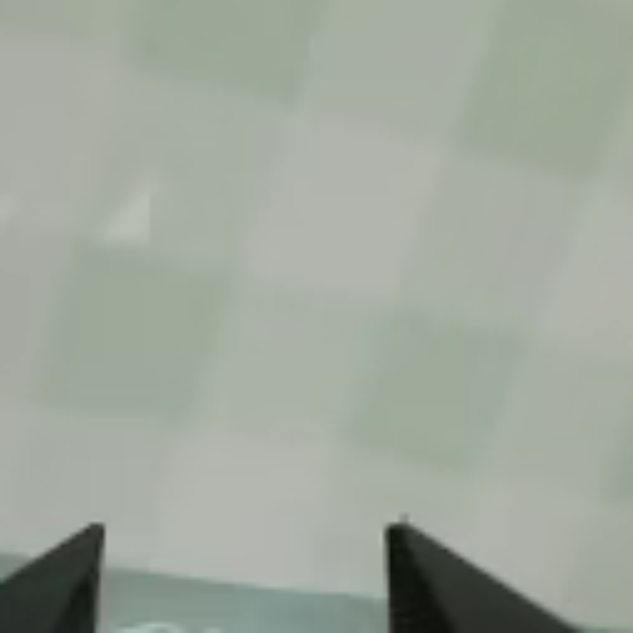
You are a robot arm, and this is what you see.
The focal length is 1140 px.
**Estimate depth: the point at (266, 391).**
About 28.5cm.

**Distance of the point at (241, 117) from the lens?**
About 25.8cm.

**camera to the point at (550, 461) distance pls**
About 31.9cm.

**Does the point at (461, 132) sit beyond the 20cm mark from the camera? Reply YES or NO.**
YES.

